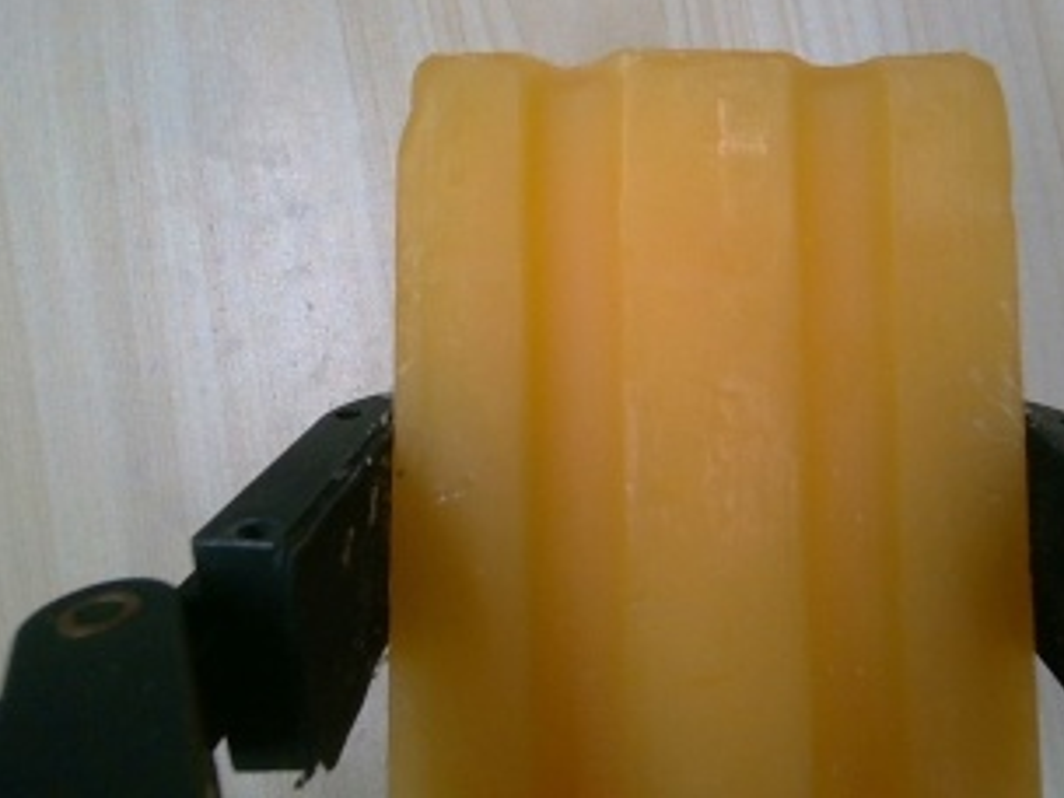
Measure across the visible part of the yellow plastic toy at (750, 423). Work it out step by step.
Real span ≈ 6.6 cm
Edges: (397, 423), (1023, 423)
Span in pixels = 1023 − 397 = 626 px
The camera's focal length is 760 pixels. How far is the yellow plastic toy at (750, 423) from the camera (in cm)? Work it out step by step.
Distance = focal length × real span / span in pixels = 760 × 6.6 / 626 = 8.0 cm
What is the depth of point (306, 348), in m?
0.171
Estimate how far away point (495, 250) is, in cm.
8.1
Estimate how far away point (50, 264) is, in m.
0.172
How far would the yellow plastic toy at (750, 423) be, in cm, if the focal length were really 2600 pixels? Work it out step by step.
Distance = focal length × real span / span in pixels = 2600 × 6.6 / 626 = 27.4 cm
